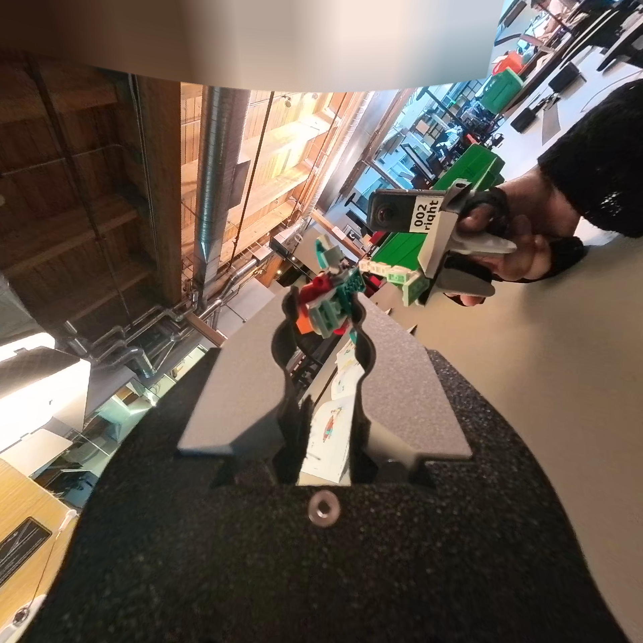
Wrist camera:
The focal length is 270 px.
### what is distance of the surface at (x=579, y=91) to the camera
The camera is 85.8 cm from the surface at (x=579, y=91).

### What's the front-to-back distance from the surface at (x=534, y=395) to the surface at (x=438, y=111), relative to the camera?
The surface at (x=438, y=111) is 465.8 cm farther back.

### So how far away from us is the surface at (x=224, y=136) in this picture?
I'd estimate 262.8 cm.

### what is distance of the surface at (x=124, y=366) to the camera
The depth is 451.4 cm.

